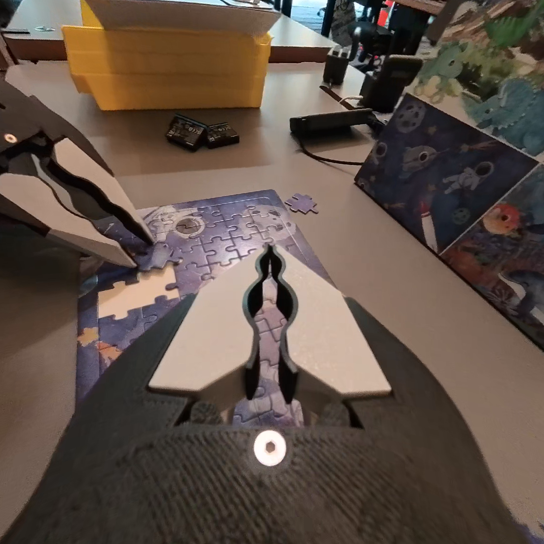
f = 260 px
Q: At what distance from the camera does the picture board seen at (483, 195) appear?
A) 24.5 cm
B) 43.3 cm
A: A
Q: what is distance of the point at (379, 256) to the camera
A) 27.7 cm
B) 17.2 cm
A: A
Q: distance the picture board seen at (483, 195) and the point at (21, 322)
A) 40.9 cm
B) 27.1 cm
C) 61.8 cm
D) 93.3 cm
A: A
